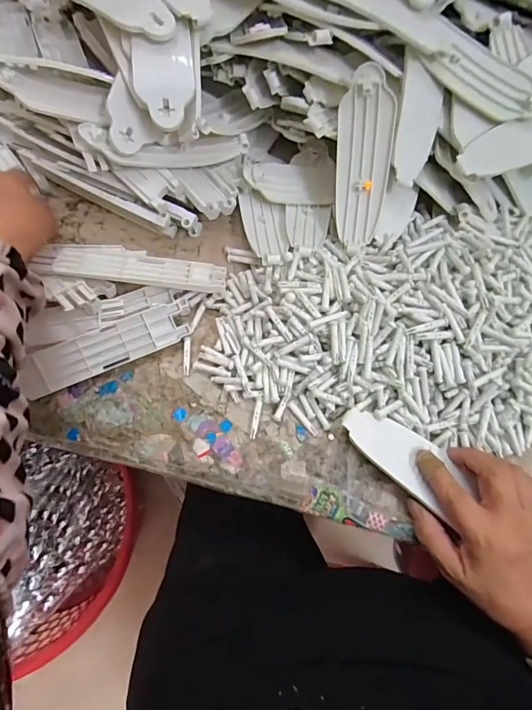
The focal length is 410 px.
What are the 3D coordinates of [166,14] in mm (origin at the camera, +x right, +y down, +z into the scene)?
(-86, -294, 352)

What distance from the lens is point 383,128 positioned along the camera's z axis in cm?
38.3

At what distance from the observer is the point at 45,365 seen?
378 mm

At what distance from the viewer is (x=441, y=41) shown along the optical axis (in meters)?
0.385

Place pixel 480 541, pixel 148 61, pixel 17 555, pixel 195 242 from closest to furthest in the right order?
pixel 17 555 < pixel 480 541 < pixel 148 61 < pixel 195 242

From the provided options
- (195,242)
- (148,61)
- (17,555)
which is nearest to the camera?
(17,555)

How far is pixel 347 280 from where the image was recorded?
0.382 metres

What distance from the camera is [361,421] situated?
360 millimetres

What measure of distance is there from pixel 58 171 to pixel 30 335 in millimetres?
183

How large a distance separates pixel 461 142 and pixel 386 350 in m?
0.229

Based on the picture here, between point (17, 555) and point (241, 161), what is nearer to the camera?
point (17, 555)

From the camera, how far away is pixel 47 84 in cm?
39.2

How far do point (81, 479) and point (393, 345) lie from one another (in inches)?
28.61

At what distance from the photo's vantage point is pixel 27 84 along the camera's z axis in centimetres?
37.9

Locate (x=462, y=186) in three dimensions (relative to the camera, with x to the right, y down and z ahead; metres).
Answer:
(0.206, -0.176, 0.425)

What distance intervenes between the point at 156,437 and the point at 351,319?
0.211 metres

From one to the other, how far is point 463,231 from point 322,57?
0.727ft

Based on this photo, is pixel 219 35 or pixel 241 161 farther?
pixel 241 161

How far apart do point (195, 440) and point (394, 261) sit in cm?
25.4

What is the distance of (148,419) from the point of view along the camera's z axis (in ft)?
1.246

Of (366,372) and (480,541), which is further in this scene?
(366,372)

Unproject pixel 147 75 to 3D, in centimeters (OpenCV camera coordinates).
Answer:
(-10.4, -24.5, 35.6)

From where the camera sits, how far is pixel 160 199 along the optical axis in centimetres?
40.9
